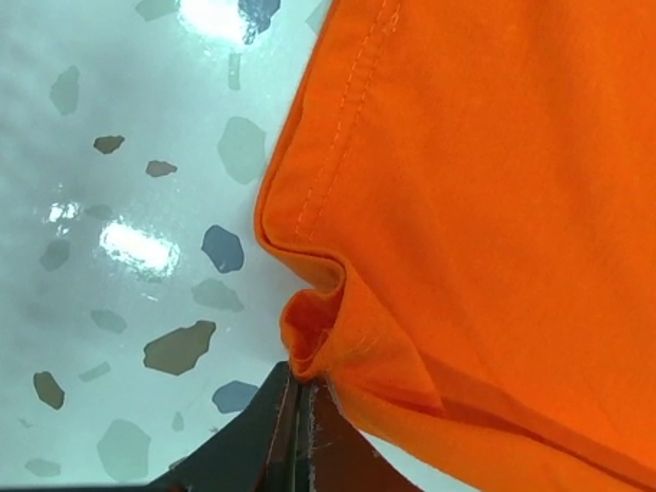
Report the depth value at point (x=302, y=45). [cm]
16.9 centimeters

What distance is there between point (x=170, y=266) and point (x=302, y=45) in cm?
7.9 centimeters

Along the viewing direction, how far away is point (x=170, y=266) in cm?
17.8 centimeters

